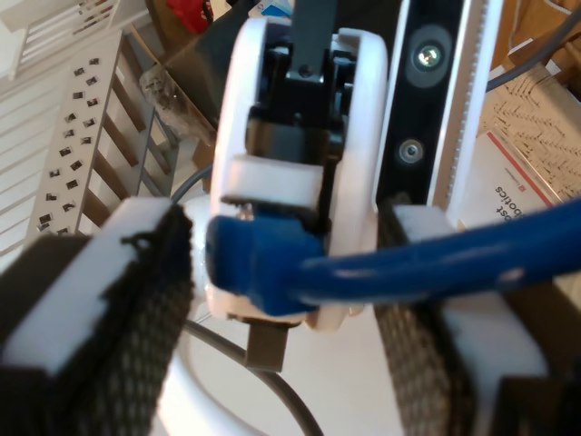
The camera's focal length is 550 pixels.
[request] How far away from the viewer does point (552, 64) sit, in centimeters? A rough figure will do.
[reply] It's roughly 139 cm from the lens.
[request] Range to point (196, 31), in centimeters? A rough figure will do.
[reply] The depth is 320 cm.
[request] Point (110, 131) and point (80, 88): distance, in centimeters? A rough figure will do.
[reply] It's about 32 cm.
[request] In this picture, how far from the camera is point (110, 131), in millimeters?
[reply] 3657 mm, roughly.
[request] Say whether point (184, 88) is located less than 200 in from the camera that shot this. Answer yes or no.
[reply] yes
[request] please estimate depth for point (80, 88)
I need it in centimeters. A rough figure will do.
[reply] Somewhere near 350 cm.
